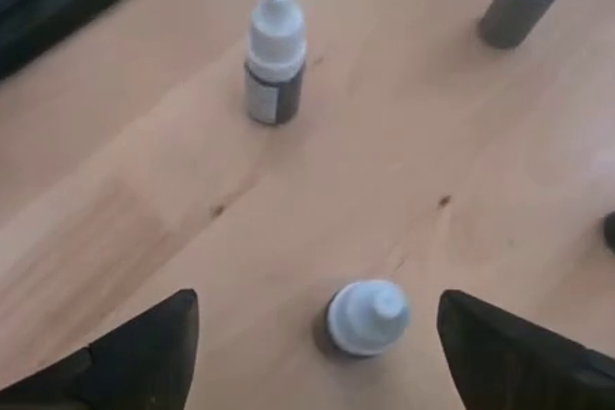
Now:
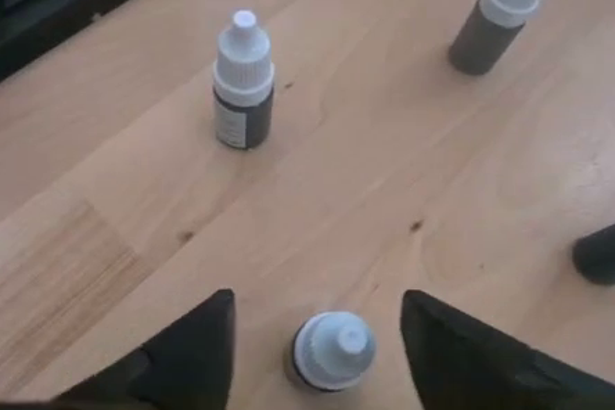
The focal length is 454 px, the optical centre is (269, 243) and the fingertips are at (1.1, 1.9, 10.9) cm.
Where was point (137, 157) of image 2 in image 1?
[169, 133]
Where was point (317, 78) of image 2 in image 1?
[347, 53]
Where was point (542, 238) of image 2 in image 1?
[571, 214]
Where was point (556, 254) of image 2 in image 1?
[585, 229]
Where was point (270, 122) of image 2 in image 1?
[300, 98]
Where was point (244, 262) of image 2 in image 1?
[274, 236]
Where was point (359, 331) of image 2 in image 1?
[394, 297]
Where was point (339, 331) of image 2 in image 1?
[374, 298]
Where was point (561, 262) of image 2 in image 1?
[591, 237]
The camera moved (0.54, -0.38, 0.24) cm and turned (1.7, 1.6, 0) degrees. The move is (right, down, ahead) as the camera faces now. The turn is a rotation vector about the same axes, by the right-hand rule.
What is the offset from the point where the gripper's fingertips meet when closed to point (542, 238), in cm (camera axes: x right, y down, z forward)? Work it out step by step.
Match in image 1: (571, 214)
Lens distortion: small
With the camera's turn undone = (571, 214) rotated by (-1.7, -1.6, 0) degrees = (553, 228)
Parallax in x = 553 - 542 = 11 px
Pixels from centre = 553 - 269 = 284 px
Depth = (focal length * move right - pixels from centre * move ahead) / parallax = (454 * 0.54 - 284 * 0.24) / 11 = (245.16 - 68.16) / 11 = 177 / 11 = 16.1 cm
Right of the camera = (x - centre x) * depth / focal length = (542 - 269) * 16.1 / 454 = 9.7 cm
Down from the camera = (y - centre y) * depth / focal length = (238 - 243) * 16.1 / 454 = -0.2 cm
From the fingertips = (right, down, depth) - fingertips = (9.7, -0.2, 16.1) - (1.1, 1.9, 10.9) = (8.6, -2.1, 5.2) cm
Between the fingers? no
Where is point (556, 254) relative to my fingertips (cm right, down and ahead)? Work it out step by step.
Match in image 1: (585, 229)
Lens distortion: small
With the camera's turn undone = (585, 229) rotated by (-1.7, -1.6, 0) degrees = (566, 243)
Parallax in y = 243 - 254 = -11 px
Pixels from centre = 243 - 243 = 0 px
Depth = (focal length * move down - pixels from centre * move ahead) / parallax = (454 * (-0.38) - 0 * 0.24) / (-11) = (-172.52 - 0) / (-11) = -172.52 / (-11) = 15.7 cm
Right of the camera = (x - centre x) * depth / focal length = (556 - 269) * 15.7 / 454 = 9.9 cm
Down from the camera = (y - centre y) * depth / focal length = (254 - 243) * 15.7 / 454 = 0.4 cm
From the fingertips = (right, down, depth) - fingertips = (9.9, 0.4, 15.7) - (1.1, 1.9, 10.9) = (8.8, -1.5, 4.8) cm
Between the fingers? no
